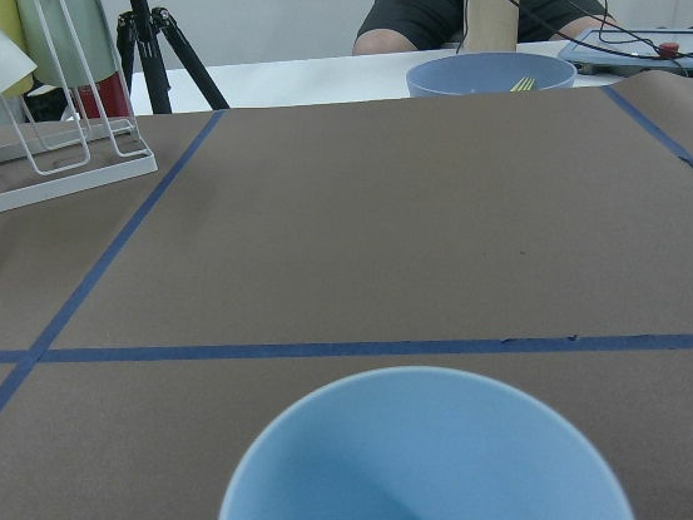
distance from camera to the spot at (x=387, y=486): 15 centimetres
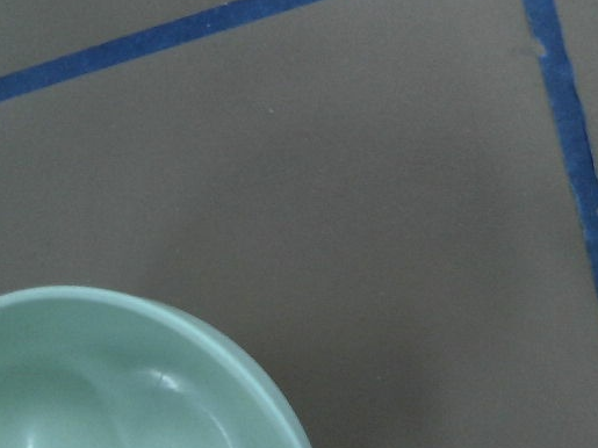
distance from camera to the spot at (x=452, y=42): 19 centimetres
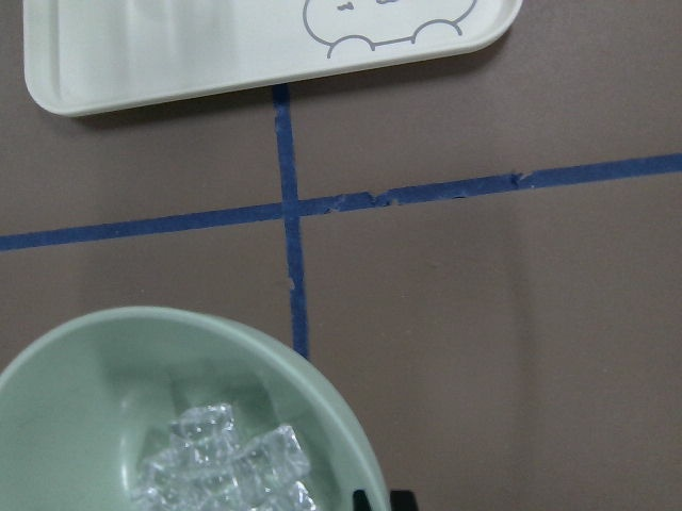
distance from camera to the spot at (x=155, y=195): 31 centimetres
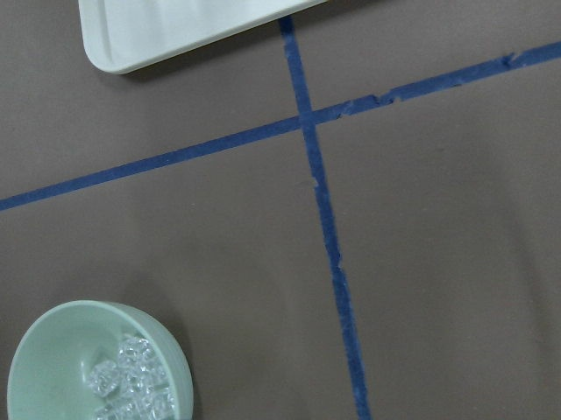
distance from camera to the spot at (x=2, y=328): 36 centimetres
